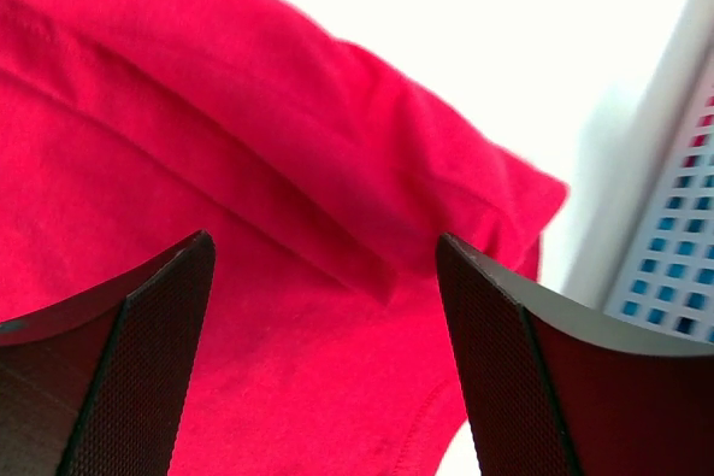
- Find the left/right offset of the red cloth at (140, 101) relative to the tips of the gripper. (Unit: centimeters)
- Left 6 cm
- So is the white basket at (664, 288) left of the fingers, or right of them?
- Right
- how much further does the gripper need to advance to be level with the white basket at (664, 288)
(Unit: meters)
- Around 0.01 m
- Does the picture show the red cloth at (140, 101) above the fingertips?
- Yes
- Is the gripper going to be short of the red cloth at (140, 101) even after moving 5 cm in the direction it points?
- No
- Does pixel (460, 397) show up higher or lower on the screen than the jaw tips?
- Lower
